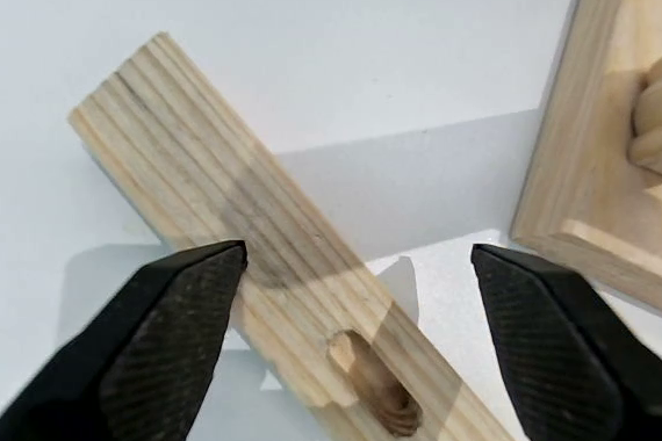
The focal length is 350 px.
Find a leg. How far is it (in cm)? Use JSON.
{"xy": [210, 164], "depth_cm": 10.7}
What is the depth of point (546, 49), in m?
0.155
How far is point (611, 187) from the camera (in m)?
0.133
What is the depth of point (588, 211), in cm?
13.0
